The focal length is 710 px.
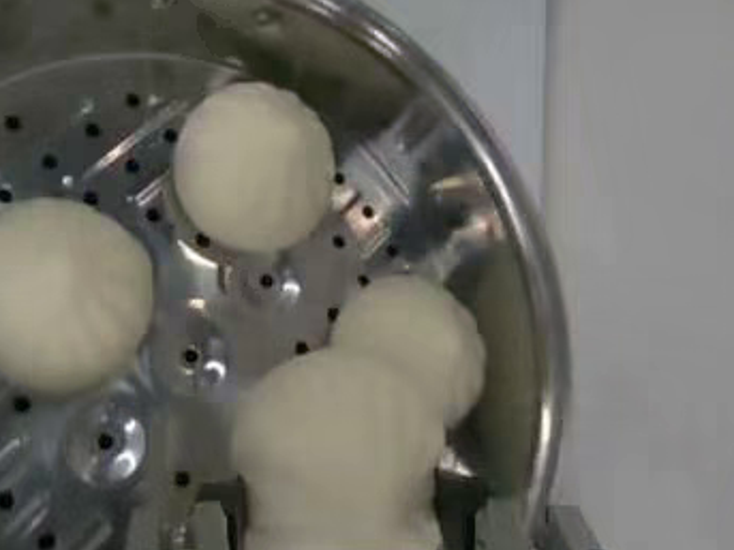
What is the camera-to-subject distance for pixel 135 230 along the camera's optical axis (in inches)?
12.29

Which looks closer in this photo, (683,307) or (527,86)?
(683,307)

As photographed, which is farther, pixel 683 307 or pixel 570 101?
pixel 570 101

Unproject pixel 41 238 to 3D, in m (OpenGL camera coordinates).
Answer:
(-0.118, 0.013, -0.249)

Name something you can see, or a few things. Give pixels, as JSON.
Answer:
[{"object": "smooth cream baozi", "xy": [339, 441]}]

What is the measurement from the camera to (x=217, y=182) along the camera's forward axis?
296 mm

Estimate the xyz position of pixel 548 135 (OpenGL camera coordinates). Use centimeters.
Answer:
(15.8, 12.1, -64.6)

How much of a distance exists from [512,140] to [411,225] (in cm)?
29.4

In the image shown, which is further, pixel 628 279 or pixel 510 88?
pixel 510 88

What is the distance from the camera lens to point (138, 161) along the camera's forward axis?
0.322 meters

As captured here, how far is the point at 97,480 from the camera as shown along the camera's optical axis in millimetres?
276

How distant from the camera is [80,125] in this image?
1.027 ft

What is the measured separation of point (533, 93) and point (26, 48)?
46.7 centimetres

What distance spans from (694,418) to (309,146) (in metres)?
0.323

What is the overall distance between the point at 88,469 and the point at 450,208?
20.2cm

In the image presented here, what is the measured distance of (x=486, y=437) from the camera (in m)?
0.329

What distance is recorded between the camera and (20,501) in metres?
0.261

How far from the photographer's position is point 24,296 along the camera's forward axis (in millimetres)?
241
